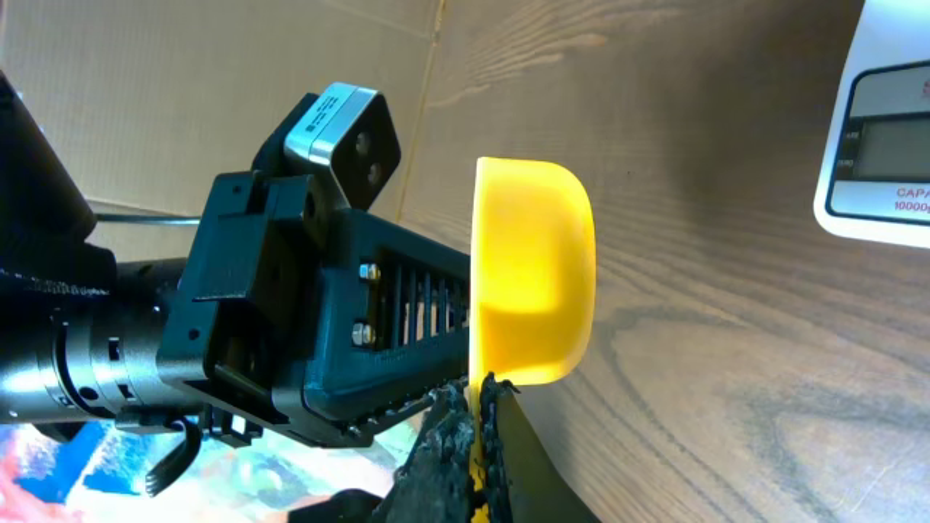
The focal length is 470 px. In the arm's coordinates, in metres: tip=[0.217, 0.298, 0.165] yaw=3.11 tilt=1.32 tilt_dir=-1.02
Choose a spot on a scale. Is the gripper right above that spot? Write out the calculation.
Scale: at (874, 186)
Spot straight below the gripper: right of the image
Gap right in the image ≈ 0.029 m (as if seen from straight overhead; perspective puts the point's pixel left of the landing spot)
Gap up in the image ≈ 0.093 m
Image right, in the arm's axes = (cos(yaw), sin(yaw)) = (cos(3.11), sin(3.11)) = (-1.000, 0.032)
Image up, in the arm's axes = (-sin(yaw), cos(yaw)) = (-0.032, -1.000)
Move = gap right * image right + gap up * image up = 0.029 * (-1.000, 0.032) + 0.093 * (-0.032, -1.000) = (-0.032, -0.092) m
Goal = tip + move = (0.217, 0.298) + (-0.032, -0.092) = (0.185, 0.206) m
Length of the move = sqrt((-0.032)^2 + (-0.092)^2) = 0.097 m
Lined up (within 0.02 m)? 0.097 >= 0.02, so no
